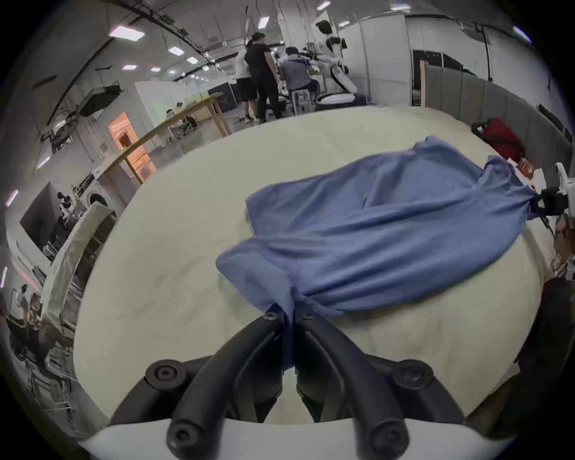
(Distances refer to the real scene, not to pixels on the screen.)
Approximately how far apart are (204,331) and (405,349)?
0.248 m

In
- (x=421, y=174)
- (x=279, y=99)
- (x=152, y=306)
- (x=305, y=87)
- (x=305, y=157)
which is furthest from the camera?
(x=279, y=99)

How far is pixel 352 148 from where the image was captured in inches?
16.02

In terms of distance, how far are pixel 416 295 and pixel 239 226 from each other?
0.957 ft

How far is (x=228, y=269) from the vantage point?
18.1 cm

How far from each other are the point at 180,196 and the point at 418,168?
65.7 centimetres

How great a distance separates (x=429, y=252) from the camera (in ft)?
0.552

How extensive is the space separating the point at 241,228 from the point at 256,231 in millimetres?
48

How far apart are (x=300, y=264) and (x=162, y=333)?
0.248 metres

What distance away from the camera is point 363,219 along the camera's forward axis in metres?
0.215

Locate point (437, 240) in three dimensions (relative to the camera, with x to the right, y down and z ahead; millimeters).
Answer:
(199, 13, 169)

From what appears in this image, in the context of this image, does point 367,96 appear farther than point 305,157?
Yes

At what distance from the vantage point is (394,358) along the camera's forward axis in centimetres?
12.3

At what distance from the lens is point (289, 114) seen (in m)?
2.786

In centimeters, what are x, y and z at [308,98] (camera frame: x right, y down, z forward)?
(35.7, -232.7, 241.2)

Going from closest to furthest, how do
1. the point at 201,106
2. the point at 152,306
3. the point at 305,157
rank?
the point at 152,306 → the point at 305,157 → the point at 201,106

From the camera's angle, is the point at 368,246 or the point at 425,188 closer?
the point at 368,246

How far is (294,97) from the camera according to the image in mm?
2326

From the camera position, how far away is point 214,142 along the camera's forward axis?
810mm

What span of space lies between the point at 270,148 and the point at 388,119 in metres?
0.548

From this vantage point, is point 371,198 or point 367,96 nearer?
point 371,198

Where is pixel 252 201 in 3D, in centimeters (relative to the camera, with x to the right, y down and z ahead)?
(-6.3, -5.2, 29.6)

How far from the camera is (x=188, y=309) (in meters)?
0.211
